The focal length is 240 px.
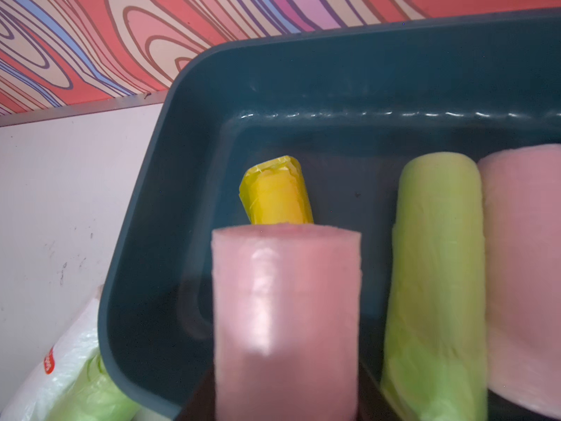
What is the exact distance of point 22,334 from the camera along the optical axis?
0.869ft

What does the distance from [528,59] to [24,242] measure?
53.8cm

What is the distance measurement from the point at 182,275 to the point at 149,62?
264mm

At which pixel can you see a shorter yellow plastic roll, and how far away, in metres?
[276, 193], 0.178 metres

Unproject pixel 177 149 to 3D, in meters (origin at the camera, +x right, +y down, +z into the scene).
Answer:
(-0.096, -0.053, 0.221)

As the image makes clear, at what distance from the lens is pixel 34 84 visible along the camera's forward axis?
35.5 centimetres

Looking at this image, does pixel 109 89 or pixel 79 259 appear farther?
pixel 109 89

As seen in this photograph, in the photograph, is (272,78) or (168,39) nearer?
(272,78)

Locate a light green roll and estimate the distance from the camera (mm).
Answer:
(435,273), 139 mm

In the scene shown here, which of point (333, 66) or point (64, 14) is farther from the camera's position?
point (64, 14)

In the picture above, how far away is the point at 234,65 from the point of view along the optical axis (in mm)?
212

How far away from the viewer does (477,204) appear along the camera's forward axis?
0.15 metres

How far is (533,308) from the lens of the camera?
5.03 inches

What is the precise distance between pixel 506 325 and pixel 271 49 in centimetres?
23.5

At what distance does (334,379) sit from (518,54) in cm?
22.7

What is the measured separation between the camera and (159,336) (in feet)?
0.61

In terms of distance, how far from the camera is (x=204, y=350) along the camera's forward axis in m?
0.19

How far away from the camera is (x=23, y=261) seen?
0.971 ft

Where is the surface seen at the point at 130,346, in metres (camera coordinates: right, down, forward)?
(-0.102, 0.086, 0.162)
